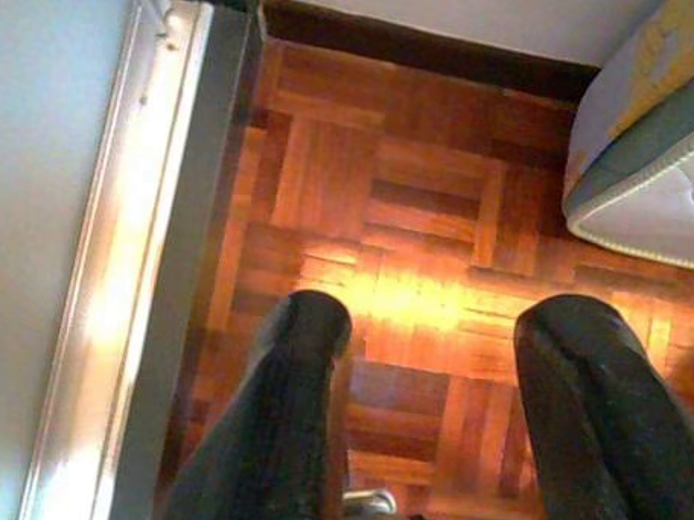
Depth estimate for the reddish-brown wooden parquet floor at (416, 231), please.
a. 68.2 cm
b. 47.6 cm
a.
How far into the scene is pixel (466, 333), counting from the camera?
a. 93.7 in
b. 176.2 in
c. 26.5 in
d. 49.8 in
c.
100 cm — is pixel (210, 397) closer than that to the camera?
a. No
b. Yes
b.
